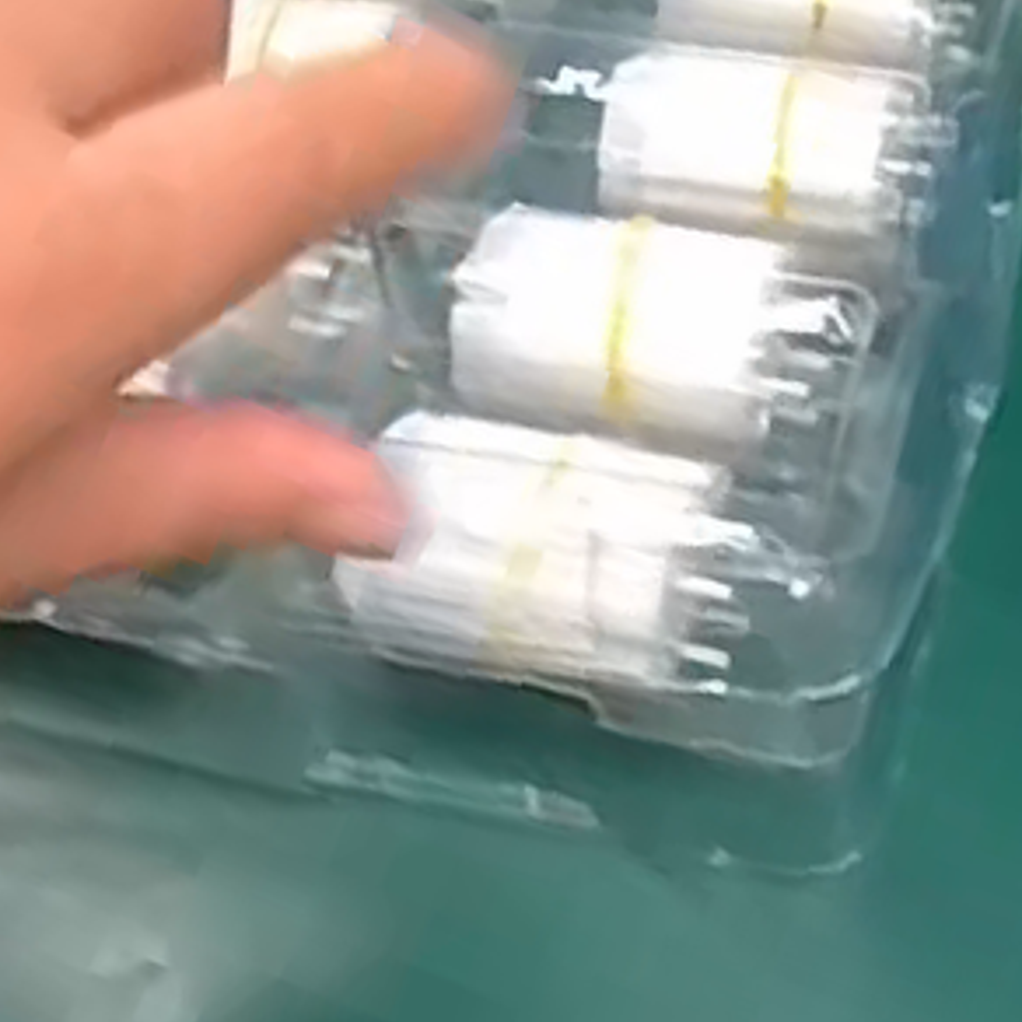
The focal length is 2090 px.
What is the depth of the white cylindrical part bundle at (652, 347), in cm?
37.5
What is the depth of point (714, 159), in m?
0.39
